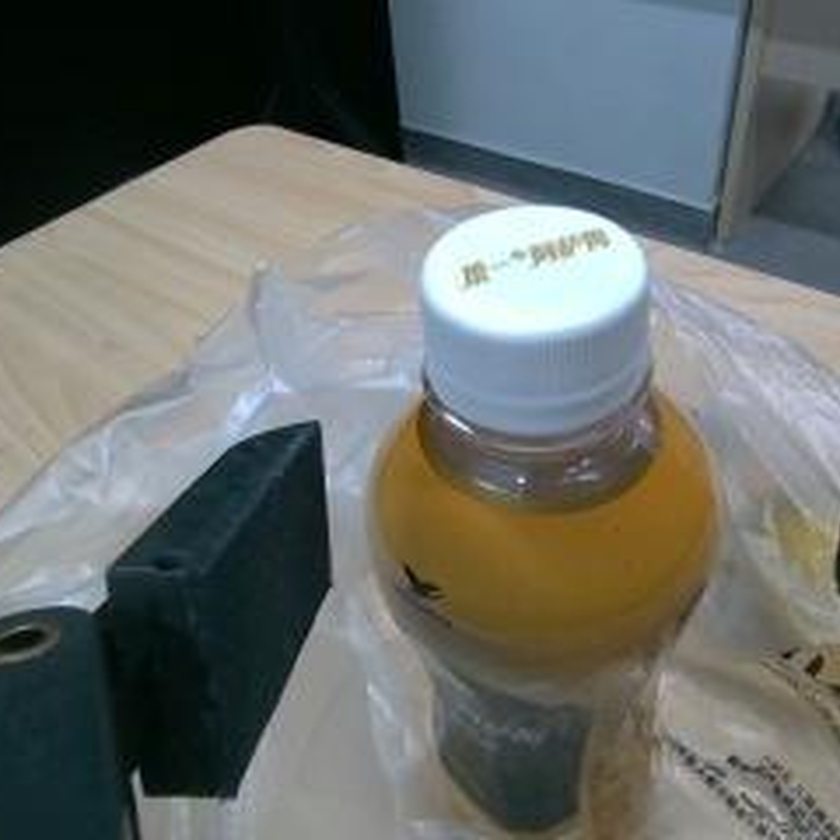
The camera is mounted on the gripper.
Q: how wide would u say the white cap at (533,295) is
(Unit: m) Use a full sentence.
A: A gripper closing on the white cap at (533,295) needs an opening of about 0.027 m.
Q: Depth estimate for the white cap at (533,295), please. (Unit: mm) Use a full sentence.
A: Looking through the camera, the white cap at (533,295) is about 91 mm away.
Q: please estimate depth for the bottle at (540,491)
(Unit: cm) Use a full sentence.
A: The distance between the lens and the bottle at (540,491) is 10.4 cm.
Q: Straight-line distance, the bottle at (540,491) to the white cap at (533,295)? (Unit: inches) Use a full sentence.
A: As the crow flies, the bottle at (540,491) to the white cap at (533,295) is 1.1 in.
